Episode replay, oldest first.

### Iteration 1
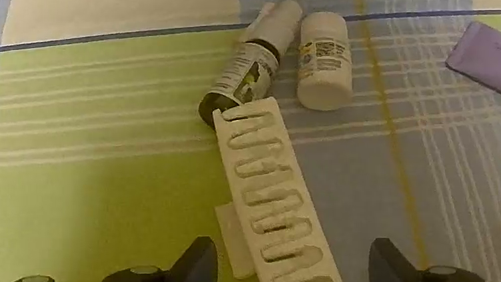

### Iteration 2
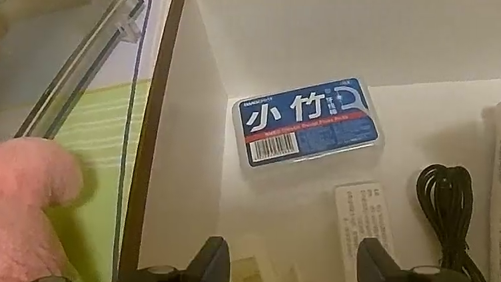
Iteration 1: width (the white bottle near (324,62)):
2.7 centimeters
